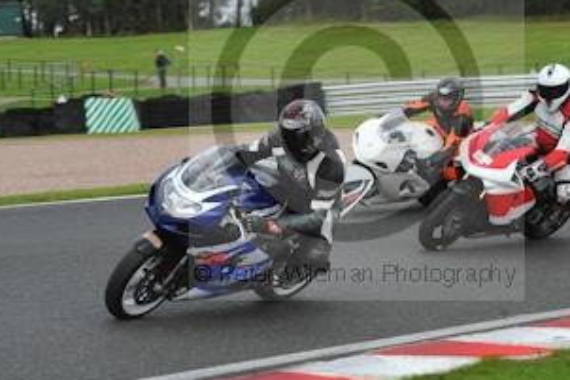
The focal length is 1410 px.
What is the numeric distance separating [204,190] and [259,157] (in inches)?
19.3

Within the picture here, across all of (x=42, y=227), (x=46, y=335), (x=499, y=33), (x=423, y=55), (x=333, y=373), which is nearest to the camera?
(x=333, y=373)

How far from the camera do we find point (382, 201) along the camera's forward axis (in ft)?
48.1

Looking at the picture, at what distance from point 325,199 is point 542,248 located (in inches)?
127

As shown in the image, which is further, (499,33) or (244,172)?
(499,33)

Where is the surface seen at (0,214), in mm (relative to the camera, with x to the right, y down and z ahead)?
(-3291, 281, 16619)

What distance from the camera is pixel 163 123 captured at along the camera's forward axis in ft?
113

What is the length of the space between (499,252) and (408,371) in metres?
4.79

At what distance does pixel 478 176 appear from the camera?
11.8m

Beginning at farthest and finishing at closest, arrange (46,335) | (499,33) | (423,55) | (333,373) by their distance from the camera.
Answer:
(499,33), (423,55), (46,335), (333,373)

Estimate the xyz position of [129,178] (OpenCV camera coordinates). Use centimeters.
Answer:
(-231, -17, 2114)

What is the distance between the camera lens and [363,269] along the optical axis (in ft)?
38.4

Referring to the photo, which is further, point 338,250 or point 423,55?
point 423,55

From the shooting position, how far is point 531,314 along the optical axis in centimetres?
945

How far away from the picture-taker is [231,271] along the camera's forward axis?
963 cm

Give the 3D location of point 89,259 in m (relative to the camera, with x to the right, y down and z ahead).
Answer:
(-1.69, 0.60, 12.41)

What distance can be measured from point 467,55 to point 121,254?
19.6m

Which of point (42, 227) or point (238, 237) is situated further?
point (42, 227)

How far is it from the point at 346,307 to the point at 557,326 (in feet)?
5.96

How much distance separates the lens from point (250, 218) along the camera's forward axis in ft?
31.5

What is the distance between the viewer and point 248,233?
31.4ft

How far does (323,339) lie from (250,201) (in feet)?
3.99

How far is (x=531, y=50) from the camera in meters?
56.7
